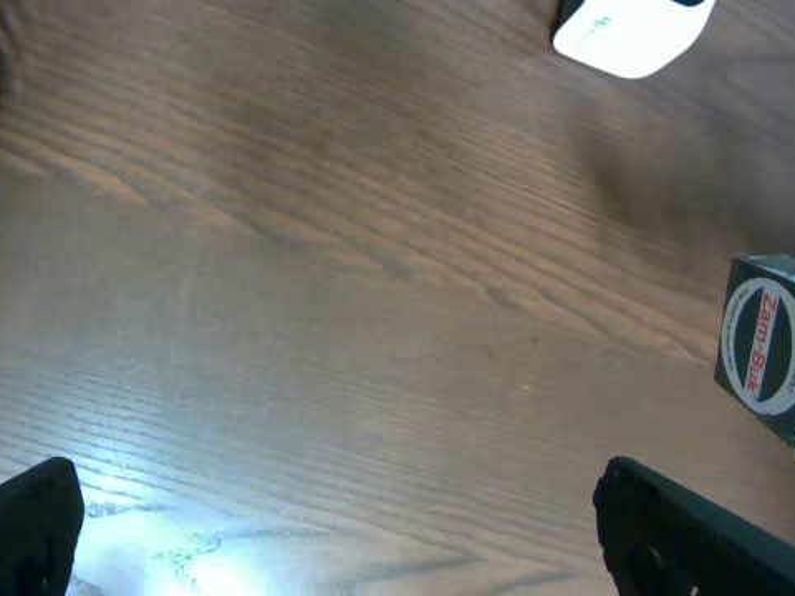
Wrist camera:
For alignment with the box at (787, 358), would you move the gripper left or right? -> right
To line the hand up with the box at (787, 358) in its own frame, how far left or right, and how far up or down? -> 6.8 in right and 1.4 in down.
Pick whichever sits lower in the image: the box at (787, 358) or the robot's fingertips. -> The robot's fingertips.
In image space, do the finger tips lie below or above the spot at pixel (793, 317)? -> Below.
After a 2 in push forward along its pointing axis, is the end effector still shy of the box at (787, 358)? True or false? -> True.
